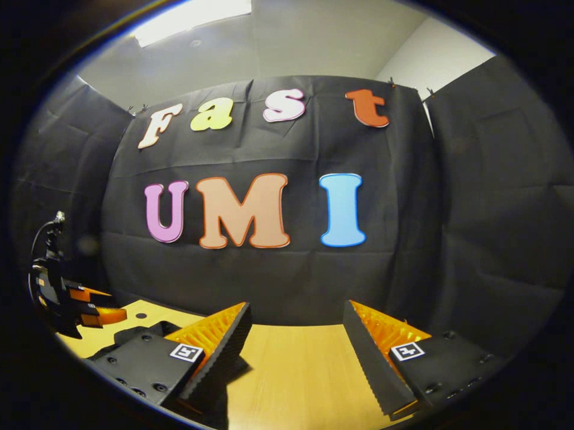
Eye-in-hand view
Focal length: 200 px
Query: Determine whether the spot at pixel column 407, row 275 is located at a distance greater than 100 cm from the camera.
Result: no
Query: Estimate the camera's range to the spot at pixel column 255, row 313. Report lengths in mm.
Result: about 667 mm
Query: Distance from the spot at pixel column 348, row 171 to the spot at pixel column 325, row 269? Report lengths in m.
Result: about 0.425 m
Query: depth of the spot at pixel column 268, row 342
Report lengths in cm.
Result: about 49.0 cm
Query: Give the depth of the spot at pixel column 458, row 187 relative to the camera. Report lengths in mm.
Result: about 600 mm
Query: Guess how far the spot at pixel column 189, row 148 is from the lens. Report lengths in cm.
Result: about 78.5 cm
